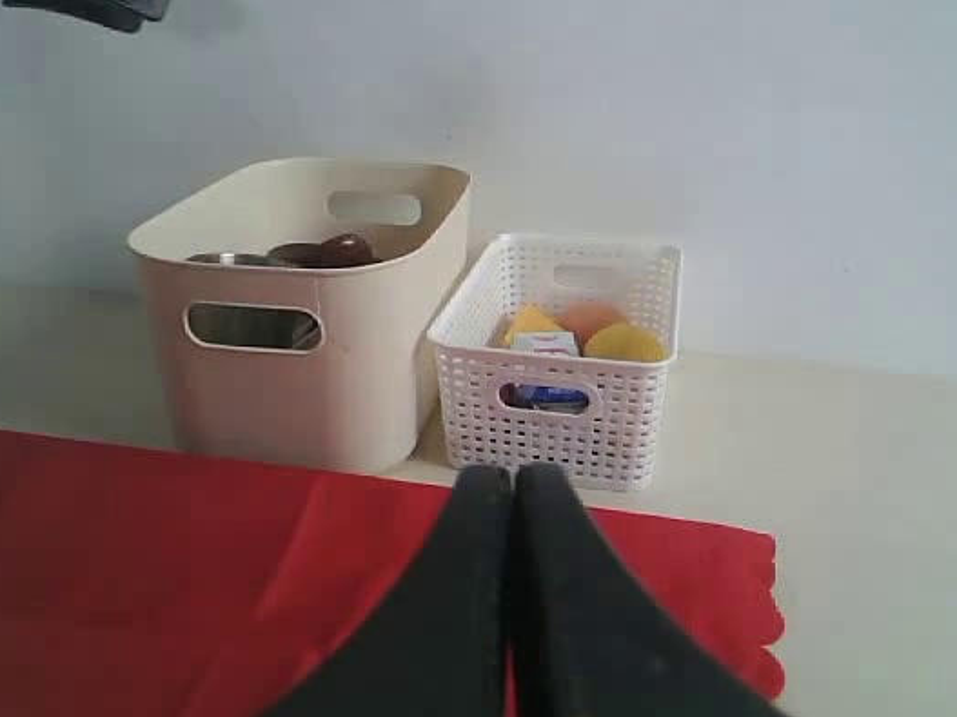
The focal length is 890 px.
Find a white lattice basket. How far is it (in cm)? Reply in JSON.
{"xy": [605, 443], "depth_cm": 52.6}
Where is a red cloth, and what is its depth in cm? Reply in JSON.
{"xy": [129, 598], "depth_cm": 43.6}
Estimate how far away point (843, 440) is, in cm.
59.2
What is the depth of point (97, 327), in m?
0.74
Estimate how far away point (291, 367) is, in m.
0.50
